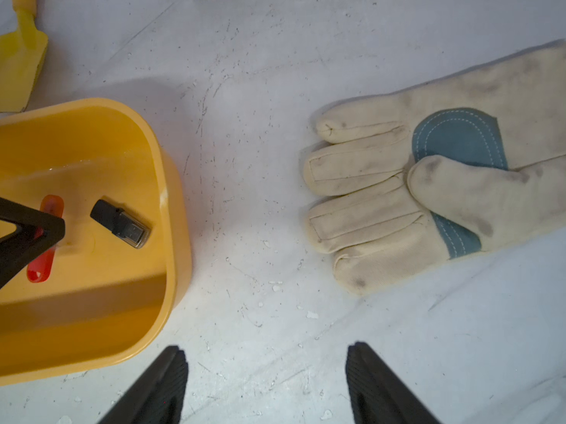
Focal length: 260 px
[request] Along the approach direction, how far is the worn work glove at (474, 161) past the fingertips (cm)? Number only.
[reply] 14.4
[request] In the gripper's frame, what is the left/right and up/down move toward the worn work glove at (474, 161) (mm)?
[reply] right by 169, up by 29
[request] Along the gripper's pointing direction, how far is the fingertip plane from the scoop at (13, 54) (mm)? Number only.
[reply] 230
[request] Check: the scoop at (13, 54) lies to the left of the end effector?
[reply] Yes.
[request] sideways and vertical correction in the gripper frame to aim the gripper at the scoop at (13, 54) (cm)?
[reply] left by 25.2, up by 10.5
